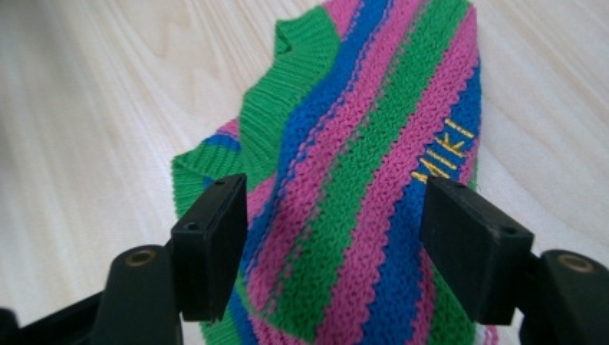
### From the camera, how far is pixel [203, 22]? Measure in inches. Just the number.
7.1

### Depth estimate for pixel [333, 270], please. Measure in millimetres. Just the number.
94

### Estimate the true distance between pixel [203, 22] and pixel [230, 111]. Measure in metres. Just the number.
0.060

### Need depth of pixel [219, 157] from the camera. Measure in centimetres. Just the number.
15.3

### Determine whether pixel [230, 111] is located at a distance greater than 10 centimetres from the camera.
yes

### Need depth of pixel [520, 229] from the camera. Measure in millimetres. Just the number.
65

